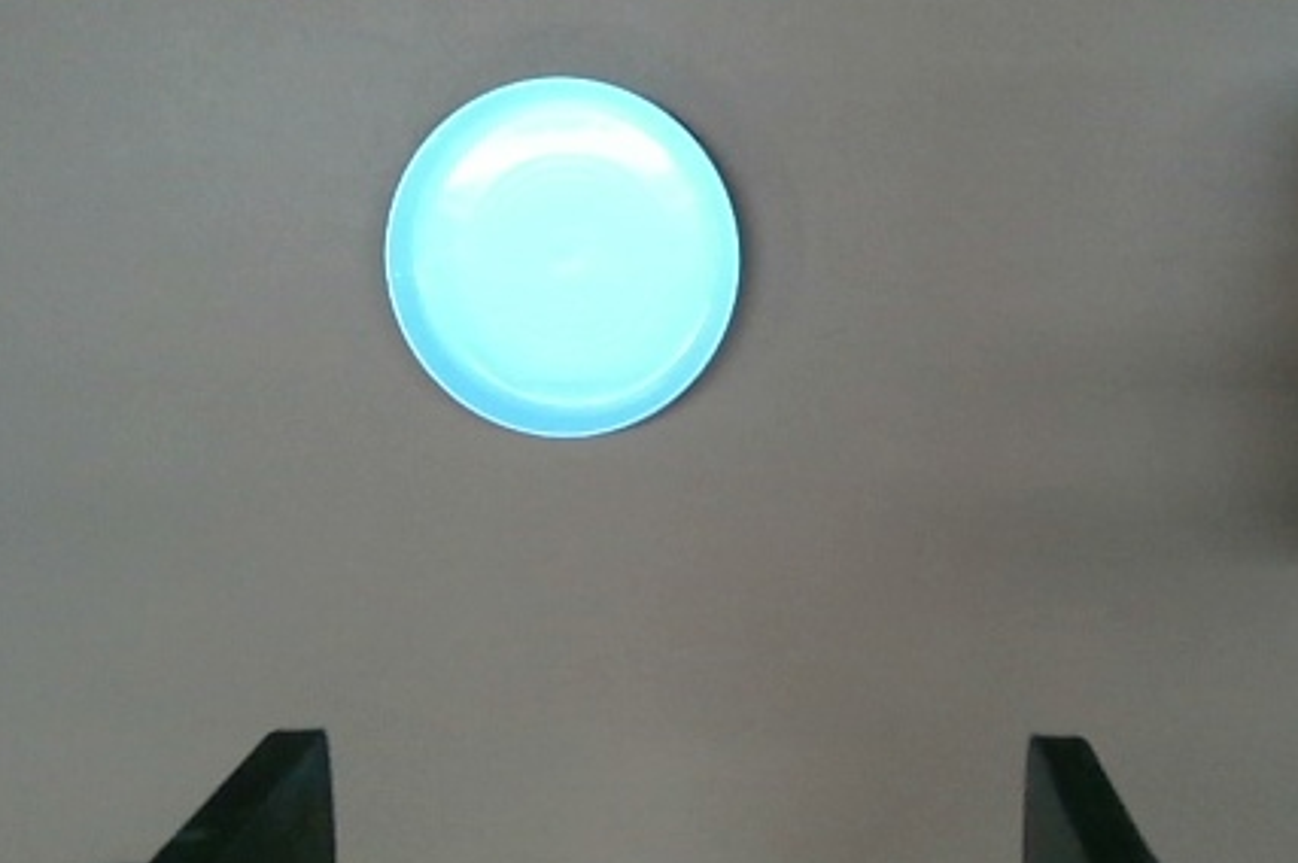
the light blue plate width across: 0.184m.
